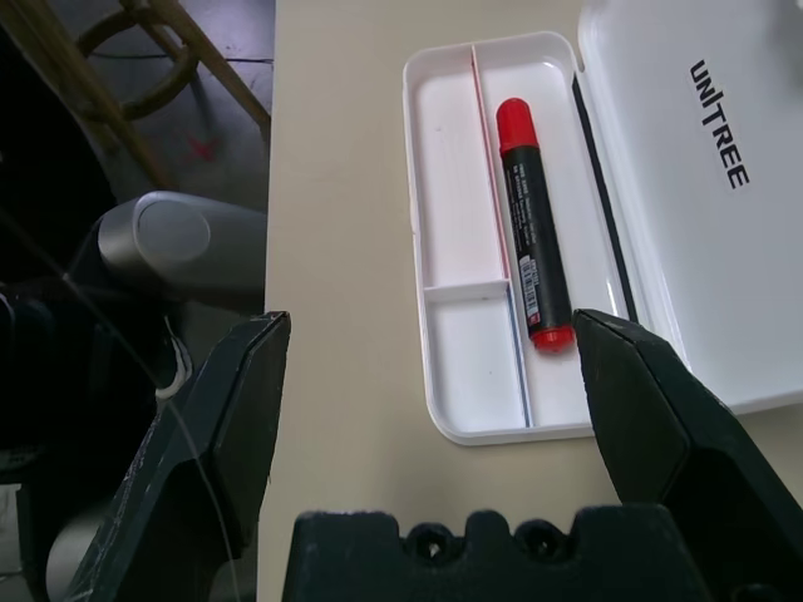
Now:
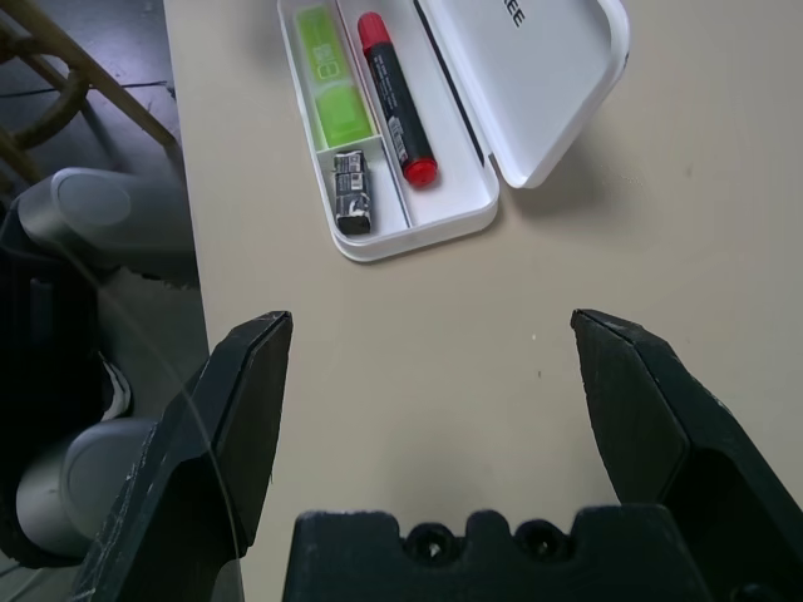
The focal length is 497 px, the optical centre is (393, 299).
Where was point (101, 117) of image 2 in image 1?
[206, 89]
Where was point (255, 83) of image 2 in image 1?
[362, 165]
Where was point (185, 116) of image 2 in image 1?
[276, 194]
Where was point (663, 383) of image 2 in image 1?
on the gripper
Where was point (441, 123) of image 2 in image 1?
[586, 268]
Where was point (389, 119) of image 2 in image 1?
[522, 257]
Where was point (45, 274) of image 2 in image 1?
[111, 315]
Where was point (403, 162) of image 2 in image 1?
[532, 323]
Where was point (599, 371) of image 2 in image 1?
on the gripper
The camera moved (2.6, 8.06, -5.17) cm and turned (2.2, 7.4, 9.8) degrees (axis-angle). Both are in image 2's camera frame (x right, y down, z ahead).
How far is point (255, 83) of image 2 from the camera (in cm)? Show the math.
Match in image 1: (362, 165)
Lens distortion: small
Corrected for the turn = (362, 165) rotated by (-2.2, -7.4, -9.8) degrees = (276, 196)
Shift in y = 196 - 83 = 113 px
Pixels from centre = 196 - 299 = -103 px
Depth = (focal length · move down - pixels from centre · move ahead) / shift = (497 · 8.06 - (-103) · (-5.17)) / 113 = (4005.82 - 532.51) / 113 = 3473.31 / 113 = 30.7 cm
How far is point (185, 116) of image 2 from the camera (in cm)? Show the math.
Match in image 1: (276, 194)
Lens distortion: small
Corrected for the turn = (276, 194) rotated by (-2.2, -7.4, -9.8) degrees = (192, 237)
Shift in y = 237 - 116 = 121 px
Pixels from centre = 237 - 299 = -62 px
Depth = (focal length · move down - pixels from centre · move ahead) / shift = (497 · 8.06 - (-62) · (-5.17)) / 121 = (4005.82 - 320.54) / 121 = 3685.28 / 121 = 30.5 cm
